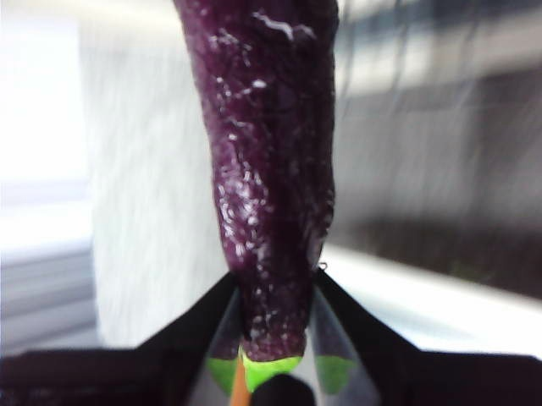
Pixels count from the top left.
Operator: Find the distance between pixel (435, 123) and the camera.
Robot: Maybe 0.211 m.
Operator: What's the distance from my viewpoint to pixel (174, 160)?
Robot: Its depth is about 0.453 m.
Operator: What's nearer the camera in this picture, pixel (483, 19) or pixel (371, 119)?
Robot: Pixel (483, 19) is closest.
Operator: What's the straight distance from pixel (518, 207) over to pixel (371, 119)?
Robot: Best guess: 0.098 m.
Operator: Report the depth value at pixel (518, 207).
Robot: Approximately 0.185 m.
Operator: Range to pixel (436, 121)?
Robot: 0.211 m from the camera.
